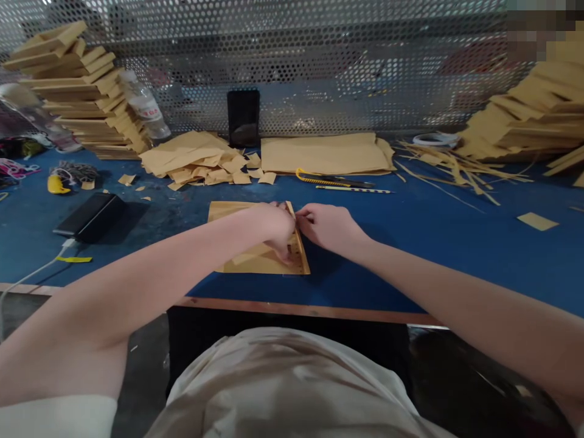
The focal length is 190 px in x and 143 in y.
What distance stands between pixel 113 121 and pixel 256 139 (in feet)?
1.232

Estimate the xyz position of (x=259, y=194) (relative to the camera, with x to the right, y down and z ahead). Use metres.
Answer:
(-0.073, -0.072, 0.429)

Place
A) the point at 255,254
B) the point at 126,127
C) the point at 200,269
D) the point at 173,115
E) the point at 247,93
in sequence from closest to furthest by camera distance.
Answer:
the point at 200,269
the point at 255,254
the point at 126,127
the point at 247,93
the point at 173,115

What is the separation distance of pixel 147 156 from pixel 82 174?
175mm

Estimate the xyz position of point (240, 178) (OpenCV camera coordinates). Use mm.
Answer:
(-119, -127, 447)

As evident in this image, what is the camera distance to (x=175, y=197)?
38.6 cm

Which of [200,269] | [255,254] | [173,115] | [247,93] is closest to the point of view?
[200,269]

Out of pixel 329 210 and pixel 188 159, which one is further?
pixel 188 159

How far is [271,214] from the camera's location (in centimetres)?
26.2

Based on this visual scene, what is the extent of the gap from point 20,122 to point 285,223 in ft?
2.964

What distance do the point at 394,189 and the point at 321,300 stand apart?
0.347 meters

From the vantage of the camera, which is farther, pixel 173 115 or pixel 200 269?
pixel 173 115

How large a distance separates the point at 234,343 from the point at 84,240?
40.3 cm

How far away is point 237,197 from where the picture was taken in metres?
0.413

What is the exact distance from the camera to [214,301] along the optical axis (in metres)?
0.267

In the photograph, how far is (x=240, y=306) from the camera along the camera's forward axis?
272 mm

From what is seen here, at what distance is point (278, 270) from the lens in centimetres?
31.5

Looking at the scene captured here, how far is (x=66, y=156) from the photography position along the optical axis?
428 mm

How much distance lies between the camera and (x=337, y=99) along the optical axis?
2.697 ft

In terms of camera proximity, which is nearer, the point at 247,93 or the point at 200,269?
the point at 200,269

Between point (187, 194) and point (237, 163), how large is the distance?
163mm

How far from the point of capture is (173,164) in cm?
41.6

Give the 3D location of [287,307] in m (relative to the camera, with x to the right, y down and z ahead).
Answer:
(-0.007, 0.168, 0.287)
